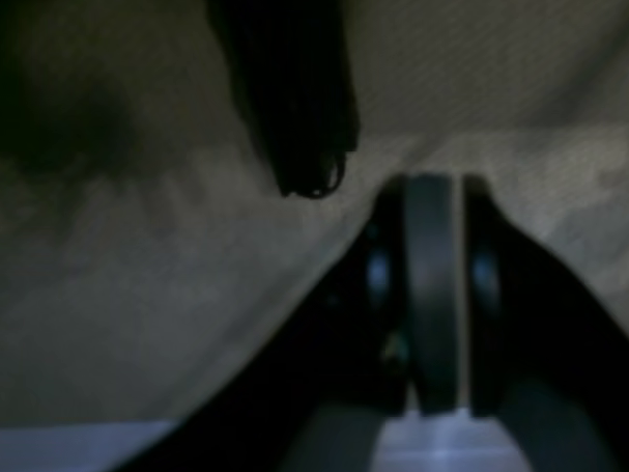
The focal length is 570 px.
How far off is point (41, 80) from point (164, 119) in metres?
0.130

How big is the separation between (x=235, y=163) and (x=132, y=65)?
154 mm

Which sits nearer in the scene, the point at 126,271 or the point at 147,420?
the point at 126,271

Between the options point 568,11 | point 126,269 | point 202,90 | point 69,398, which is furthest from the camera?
point 69,398

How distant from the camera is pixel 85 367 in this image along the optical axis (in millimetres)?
1049

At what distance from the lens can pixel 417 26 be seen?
641 millimetres

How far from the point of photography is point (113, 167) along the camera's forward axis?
2.625 ft

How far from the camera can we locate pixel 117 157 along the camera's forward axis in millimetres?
791

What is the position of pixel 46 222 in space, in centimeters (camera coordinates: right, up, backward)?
(-34.6, 1.6, -87.0)

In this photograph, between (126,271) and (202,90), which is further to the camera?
(126,271)

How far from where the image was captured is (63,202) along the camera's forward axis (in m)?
0.843

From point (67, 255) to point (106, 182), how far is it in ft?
0.495

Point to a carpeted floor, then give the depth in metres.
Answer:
(515, 21), 0.619 metres

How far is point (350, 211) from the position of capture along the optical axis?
2.624 feet

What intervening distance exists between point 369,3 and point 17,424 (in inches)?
38.94

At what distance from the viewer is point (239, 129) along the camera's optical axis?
2.438 ft

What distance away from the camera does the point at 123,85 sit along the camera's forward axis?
72.8cm

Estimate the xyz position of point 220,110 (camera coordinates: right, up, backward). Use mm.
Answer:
(-104, 148, -730)
